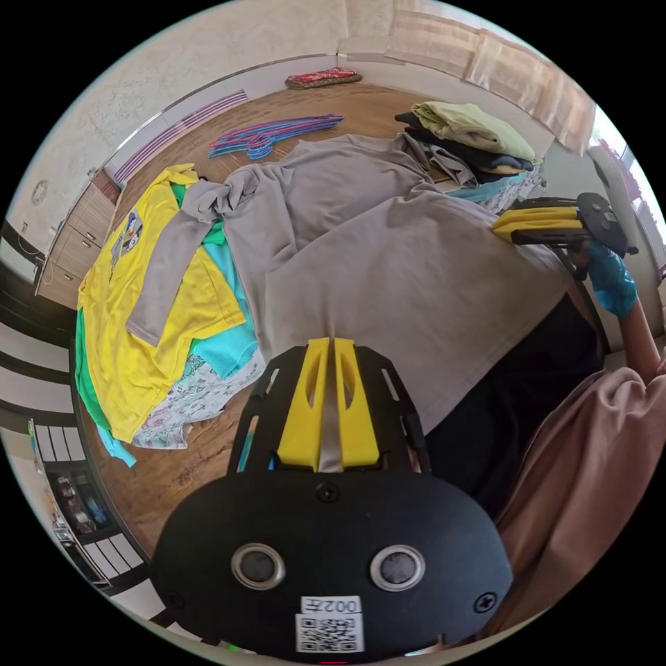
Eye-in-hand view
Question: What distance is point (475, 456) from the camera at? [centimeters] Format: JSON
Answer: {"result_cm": 14}

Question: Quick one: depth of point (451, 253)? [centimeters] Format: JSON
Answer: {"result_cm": 21}

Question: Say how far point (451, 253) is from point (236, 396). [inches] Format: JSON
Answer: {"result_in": 35}

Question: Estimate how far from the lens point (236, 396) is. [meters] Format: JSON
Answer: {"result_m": 0.78}

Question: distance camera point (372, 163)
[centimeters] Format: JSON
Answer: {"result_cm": 32}

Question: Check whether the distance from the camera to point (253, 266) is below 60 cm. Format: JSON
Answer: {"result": true}

